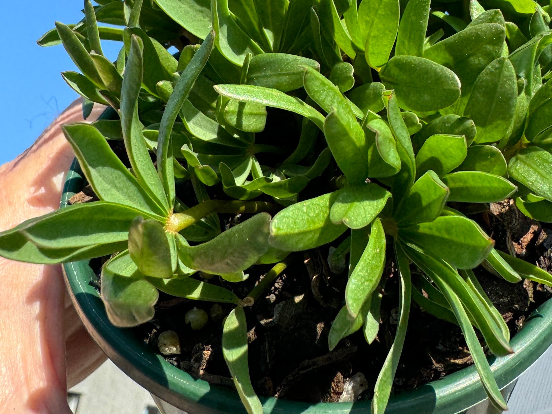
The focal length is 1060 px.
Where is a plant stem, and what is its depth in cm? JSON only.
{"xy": [213, 209], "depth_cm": 25.8}
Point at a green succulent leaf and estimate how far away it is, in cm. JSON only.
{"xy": [398, 341], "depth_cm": 24.8}
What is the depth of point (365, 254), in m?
0.238
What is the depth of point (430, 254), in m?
0.248
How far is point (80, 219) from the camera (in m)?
0.233
